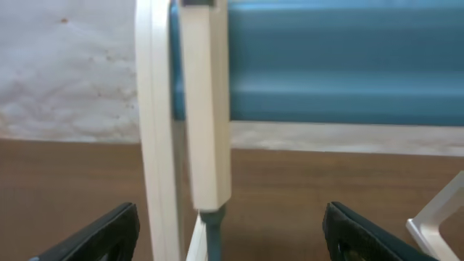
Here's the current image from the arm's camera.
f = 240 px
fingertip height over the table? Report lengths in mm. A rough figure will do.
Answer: around 197 millimetres
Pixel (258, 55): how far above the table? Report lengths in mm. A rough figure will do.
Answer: around 242 millimetres
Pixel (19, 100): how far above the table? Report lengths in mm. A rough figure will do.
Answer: around 93 millimetres
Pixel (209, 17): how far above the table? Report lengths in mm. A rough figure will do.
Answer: around 264 millimetres
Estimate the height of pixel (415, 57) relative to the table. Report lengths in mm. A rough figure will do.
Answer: around 242 millimetres
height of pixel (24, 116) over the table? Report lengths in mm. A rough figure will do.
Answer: around 55 millimetres
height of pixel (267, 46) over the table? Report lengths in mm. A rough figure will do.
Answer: around 247 millimetres
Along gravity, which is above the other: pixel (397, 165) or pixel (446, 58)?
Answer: pixel (446, 58)
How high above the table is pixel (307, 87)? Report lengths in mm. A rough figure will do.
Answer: around 226 millimetres
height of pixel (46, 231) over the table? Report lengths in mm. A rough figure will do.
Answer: around 0 millimetres
